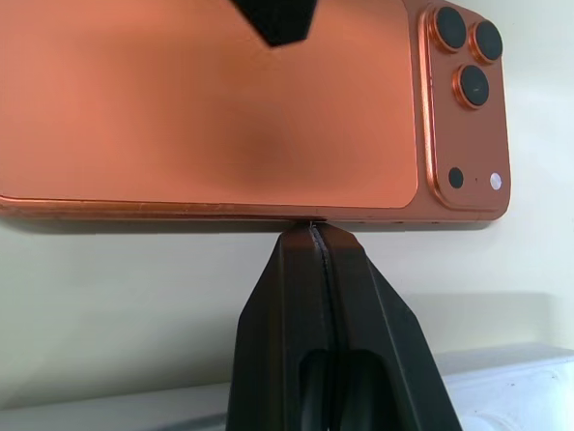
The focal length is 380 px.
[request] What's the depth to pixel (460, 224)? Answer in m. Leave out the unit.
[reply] 0.130
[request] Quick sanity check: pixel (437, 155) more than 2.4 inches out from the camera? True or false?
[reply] true
